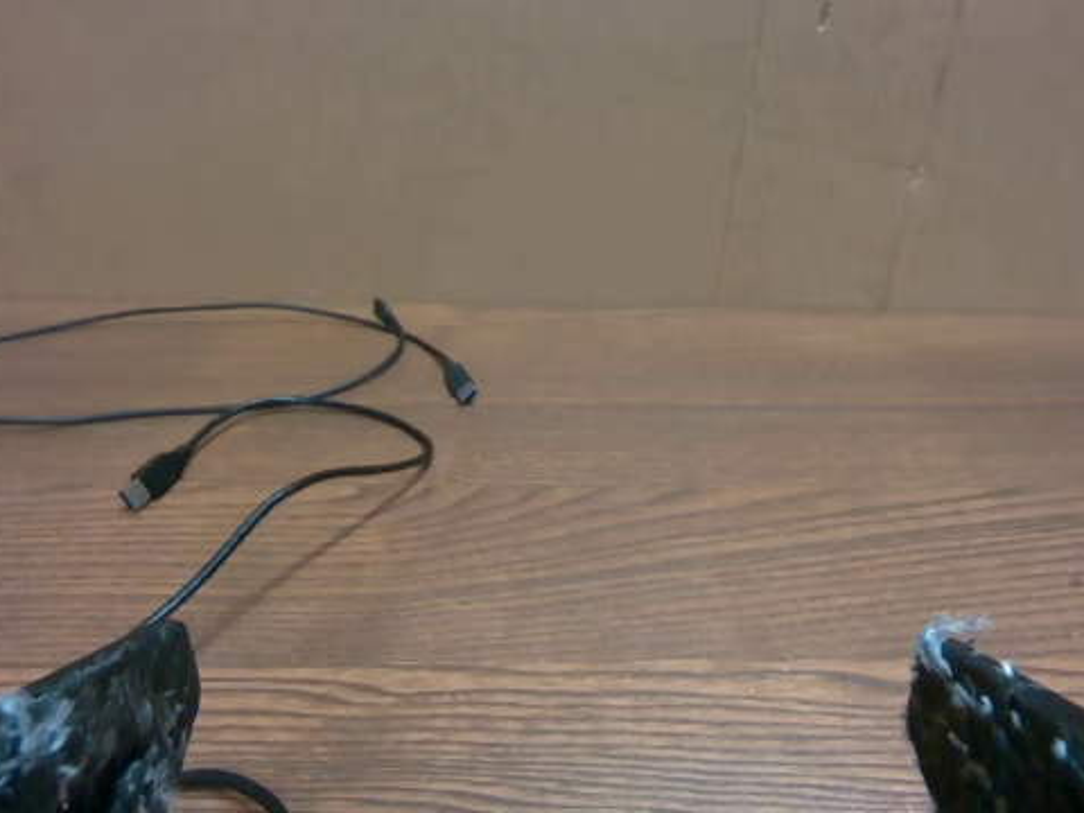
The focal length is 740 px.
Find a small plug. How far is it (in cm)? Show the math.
Position in the image: (159, 475)
Opposite edges: (127, 506), (182, 450)
Size in pixels = √((182 - 127)² + (506 - 450)²) = 78 px
Real size ≈ 4.3 cm
Depth = focal length × real size / size in pixels = 740 × 4.3 / 78 = 40.8 cm
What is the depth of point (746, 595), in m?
0.335
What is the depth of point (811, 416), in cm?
47.4
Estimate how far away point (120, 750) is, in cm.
8.0
